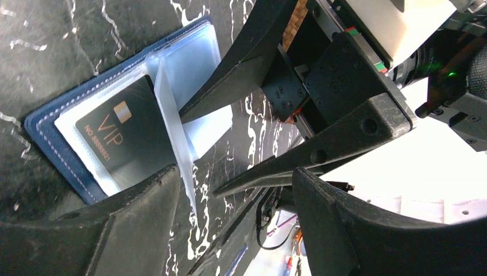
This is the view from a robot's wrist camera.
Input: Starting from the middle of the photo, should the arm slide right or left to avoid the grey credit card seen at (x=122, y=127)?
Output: right
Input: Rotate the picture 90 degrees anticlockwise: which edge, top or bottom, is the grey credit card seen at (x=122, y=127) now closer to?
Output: bottom
